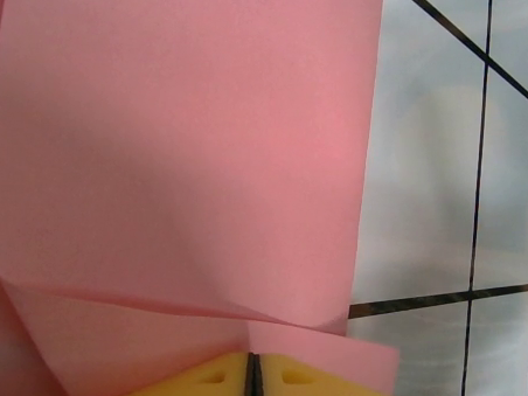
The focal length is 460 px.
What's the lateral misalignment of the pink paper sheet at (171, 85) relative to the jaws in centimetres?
left by 1.5

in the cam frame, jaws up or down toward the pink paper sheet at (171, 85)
up

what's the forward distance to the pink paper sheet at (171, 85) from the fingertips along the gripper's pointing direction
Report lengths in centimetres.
1.6

